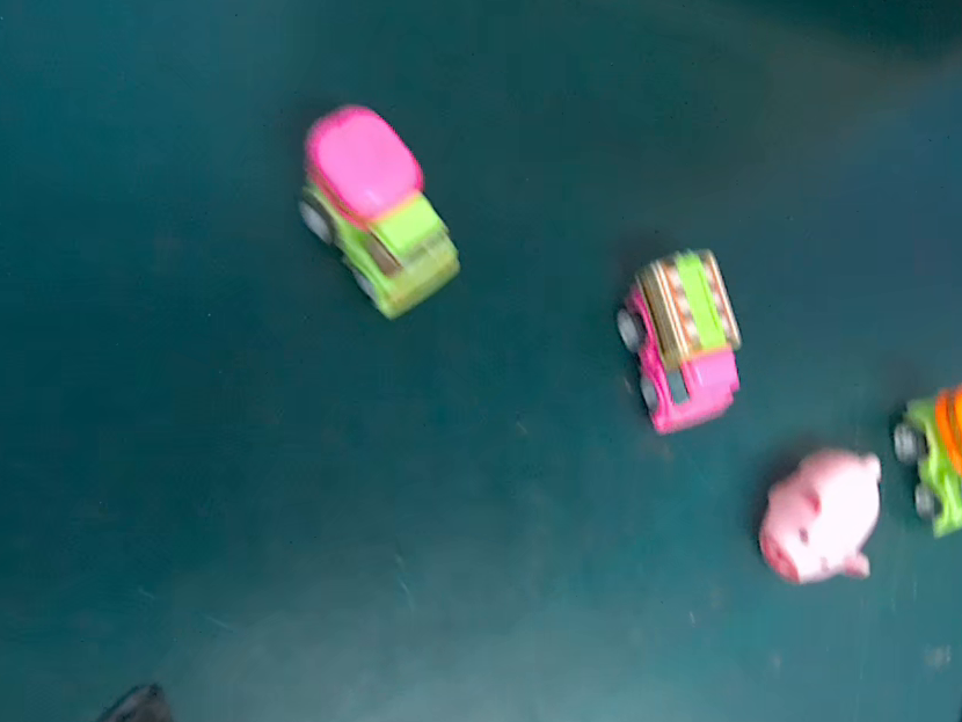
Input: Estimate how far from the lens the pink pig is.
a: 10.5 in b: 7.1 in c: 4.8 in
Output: a
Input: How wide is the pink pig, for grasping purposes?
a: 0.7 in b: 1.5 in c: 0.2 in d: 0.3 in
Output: b
